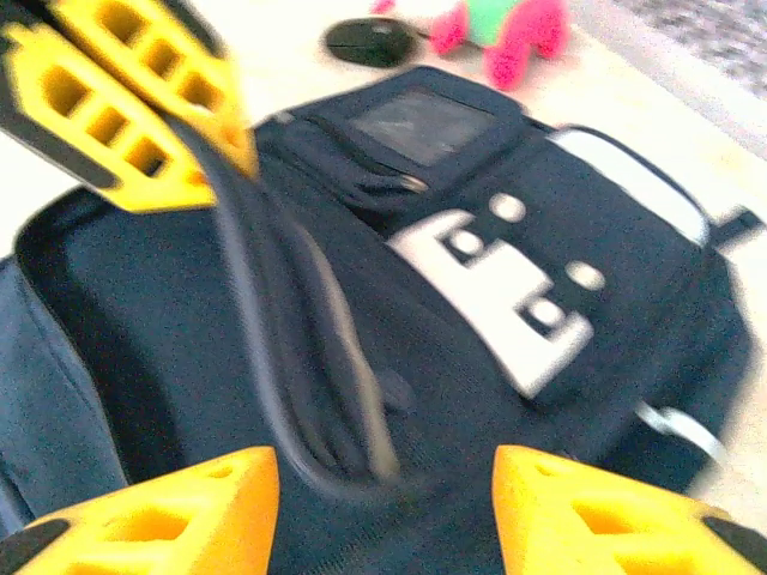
The bag at (479, 238) is at a depth of 0.27 m.
Seen from the wrist camera, the bag at (479, 238) is offset from the fingertips by 0.06 m right.
